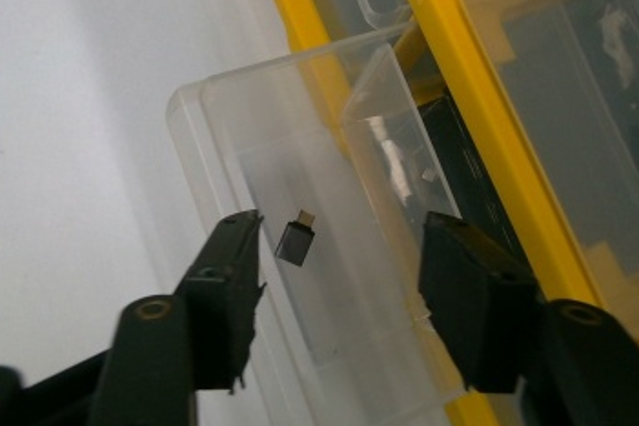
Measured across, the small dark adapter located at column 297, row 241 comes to 14 mm.
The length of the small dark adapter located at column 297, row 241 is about 26 mm.
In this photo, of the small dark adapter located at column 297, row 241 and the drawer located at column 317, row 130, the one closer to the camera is the small dark adapter.
